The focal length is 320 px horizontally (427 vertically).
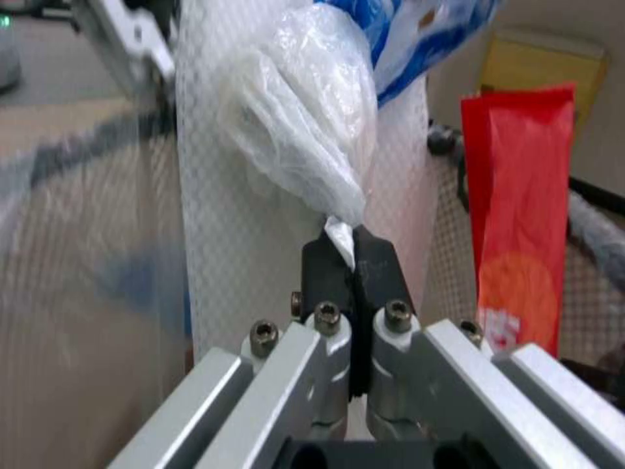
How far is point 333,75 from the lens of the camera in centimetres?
11.6

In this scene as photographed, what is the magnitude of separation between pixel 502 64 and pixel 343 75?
1259 mm

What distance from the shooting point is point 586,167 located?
1197mm

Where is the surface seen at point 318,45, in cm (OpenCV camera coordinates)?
(0.2, -5.3, 11.8)

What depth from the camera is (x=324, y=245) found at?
0.114 metres

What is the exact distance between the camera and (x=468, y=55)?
4.514 feet

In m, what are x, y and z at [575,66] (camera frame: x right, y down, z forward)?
(0.831, -0.397, 0.996)

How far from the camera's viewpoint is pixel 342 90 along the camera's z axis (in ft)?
0.381

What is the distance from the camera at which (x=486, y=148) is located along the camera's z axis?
0.445 feet

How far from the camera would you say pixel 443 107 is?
1501 millimetres

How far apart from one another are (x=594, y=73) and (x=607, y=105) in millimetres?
240

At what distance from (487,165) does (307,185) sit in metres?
0.082

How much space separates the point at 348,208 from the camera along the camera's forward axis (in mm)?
113

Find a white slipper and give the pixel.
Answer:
[214, 260]
